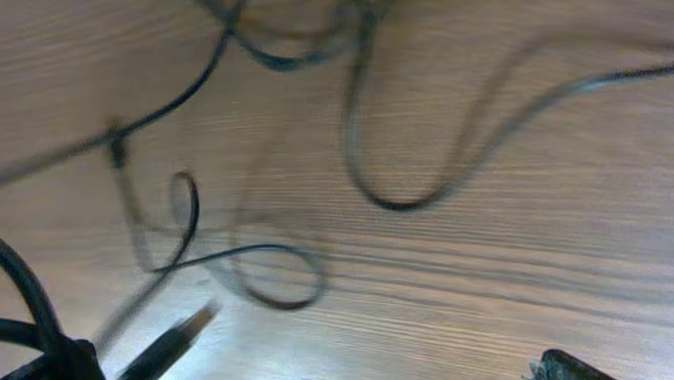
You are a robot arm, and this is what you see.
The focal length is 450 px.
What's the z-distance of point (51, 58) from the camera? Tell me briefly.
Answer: Close to 0.37 metres.
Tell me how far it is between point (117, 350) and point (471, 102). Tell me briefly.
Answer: ~0.37 metres
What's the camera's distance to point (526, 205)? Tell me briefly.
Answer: 0.22 metres or so.
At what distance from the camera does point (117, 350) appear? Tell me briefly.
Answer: The depth is 0.40 metres.
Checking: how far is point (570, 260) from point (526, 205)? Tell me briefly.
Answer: About 0.03 metres apart.
